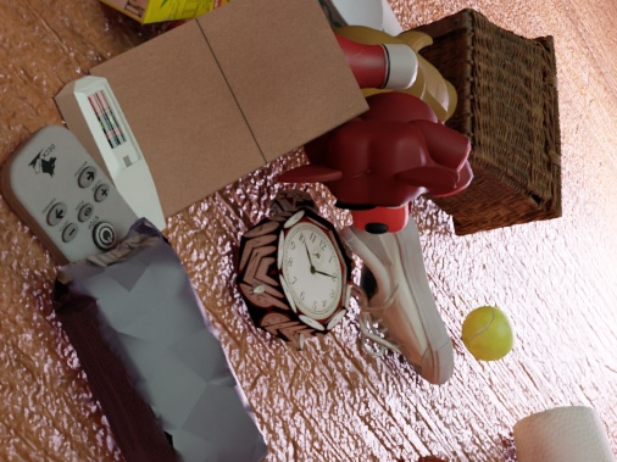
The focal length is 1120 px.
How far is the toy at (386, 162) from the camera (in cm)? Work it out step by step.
Edge pixels: (277, 179), (469, 144)
Actual span ≈ 18.2 cm
Span in pixels = √((469 − 277)² + (179 − 144)²) = 195 px
Distance from the camera = focal length × actual span ÷ span in pixels = 1120 × 18.2 ÷ 195 = 104.5 cm
